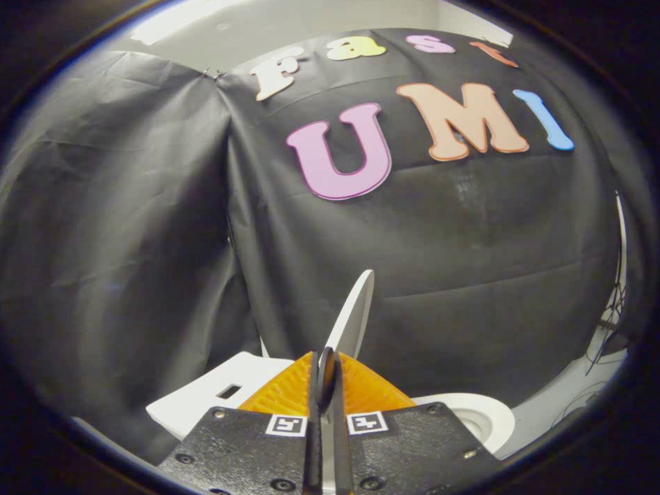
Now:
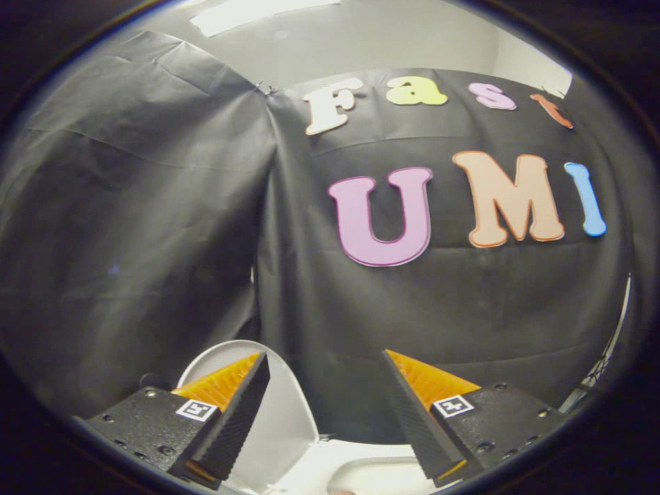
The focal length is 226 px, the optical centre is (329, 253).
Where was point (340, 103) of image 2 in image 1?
[284, 69]
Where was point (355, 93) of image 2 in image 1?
[298, 58]
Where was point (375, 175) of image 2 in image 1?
[327, 118]
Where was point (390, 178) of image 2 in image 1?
[341, 117]
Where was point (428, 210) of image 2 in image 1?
[384, 136]
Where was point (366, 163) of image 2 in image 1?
[316, 111]
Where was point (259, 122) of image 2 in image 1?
[211, 100]
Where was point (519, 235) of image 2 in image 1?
[481, 148]
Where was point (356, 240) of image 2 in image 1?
[321, 178]
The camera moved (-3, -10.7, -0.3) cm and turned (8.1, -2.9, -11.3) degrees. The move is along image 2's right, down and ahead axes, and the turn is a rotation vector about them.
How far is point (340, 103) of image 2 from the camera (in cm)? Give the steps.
Same point in image 1: (284, 69)
Lens distortion: too large to triangulate
Depth by eye ≈ 74.8 cm
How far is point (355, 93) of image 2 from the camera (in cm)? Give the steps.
Same point in image 1: (298, 58)
Lens distortion: too large to triangulate
Depth by eye ≈ 73.2 cm
